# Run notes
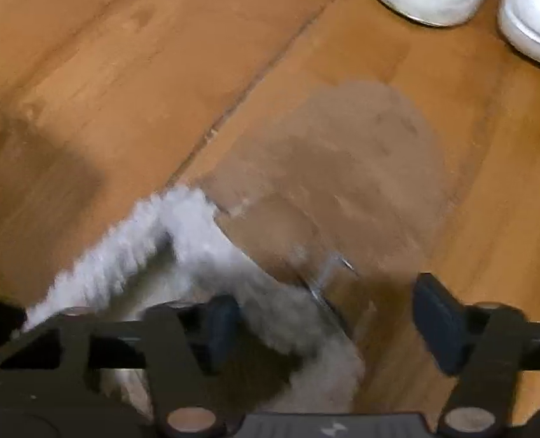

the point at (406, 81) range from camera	11.2 inches
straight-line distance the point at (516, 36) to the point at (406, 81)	3.6 inches
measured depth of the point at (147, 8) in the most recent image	12.4 inches
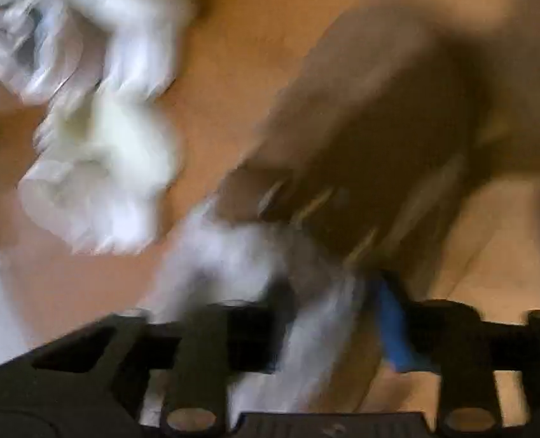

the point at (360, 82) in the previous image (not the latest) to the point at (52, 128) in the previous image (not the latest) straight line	7.6 inches
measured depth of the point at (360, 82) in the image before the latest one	11.1 inches
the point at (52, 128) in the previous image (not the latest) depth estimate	10.5 inches
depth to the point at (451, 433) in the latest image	2.2 inches
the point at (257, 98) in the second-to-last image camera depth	10.9 inches
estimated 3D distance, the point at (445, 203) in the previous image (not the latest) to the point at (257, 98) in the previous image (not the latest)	4.9 inches
